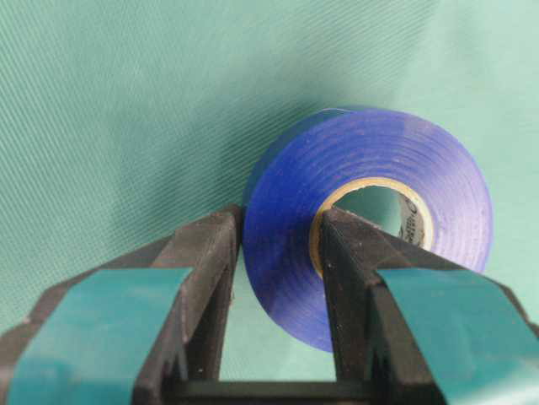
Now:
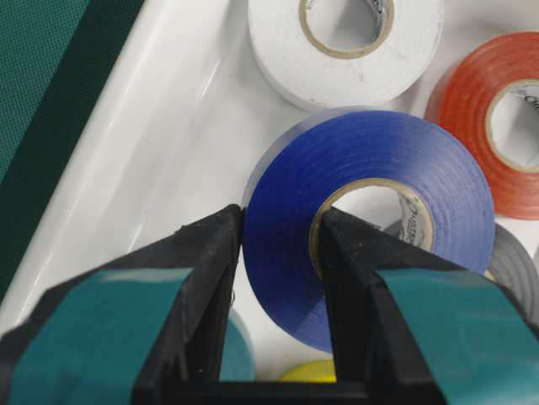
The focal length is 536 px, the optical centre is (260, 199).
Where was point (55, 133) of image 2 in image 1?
out of view
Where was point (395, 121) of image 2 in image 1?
moved
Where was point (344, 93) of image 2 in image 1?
out of view
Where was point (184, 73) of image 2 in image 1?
out of view
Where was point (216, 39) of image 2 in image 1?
out of view
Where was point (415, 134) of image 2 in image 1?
moved
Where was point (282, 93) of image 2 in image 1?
out of view
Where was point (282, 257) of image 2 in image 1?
moved
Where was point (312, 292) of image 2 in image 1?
moved
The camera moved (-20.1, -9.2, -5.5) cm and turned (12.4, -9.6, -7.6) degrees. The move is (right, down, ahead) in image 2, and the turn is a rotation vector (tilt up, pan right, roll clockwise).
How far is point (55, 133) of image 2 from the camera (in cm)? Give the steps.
Same point in image 1: out of view, so can't triangulate
Depth ≈ 22.4 cm
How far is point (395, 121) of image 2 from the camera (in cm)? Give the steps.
Same point in image 1: it moved, so can't triangulate
Depth ≈ 13.9 cm
